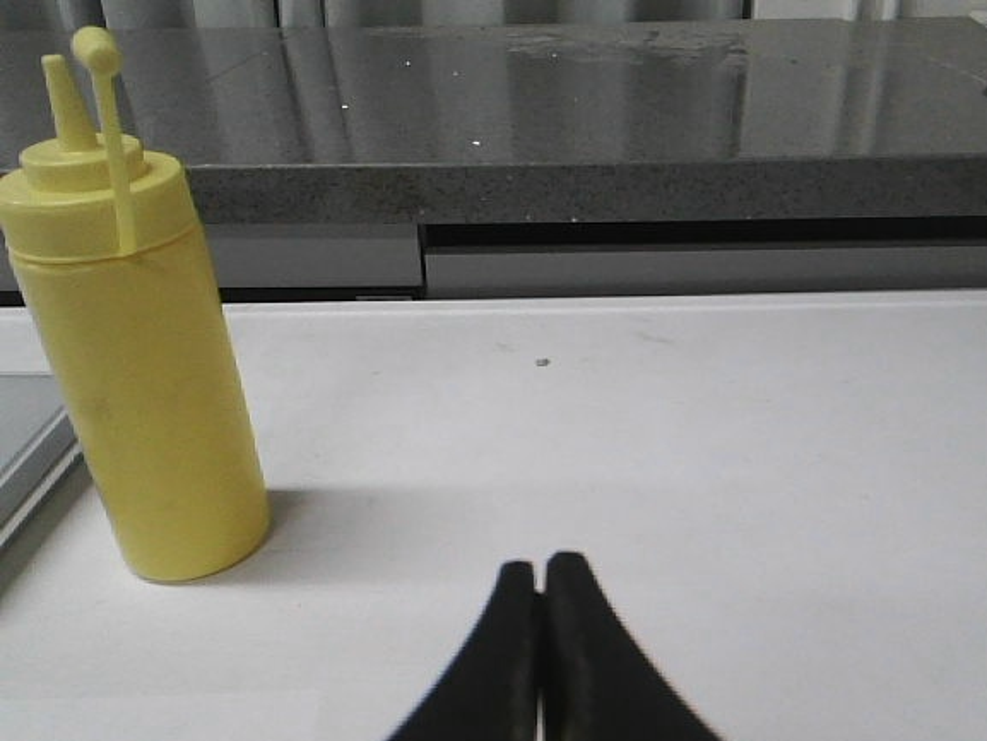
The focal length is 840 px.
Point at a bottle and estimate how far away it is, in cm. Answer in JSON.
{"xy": [108, 255], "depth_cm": 27.8}
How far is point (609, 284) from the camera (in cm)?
59.1
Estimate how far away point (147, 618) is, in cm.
33.5
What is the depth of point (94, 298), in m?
0.283
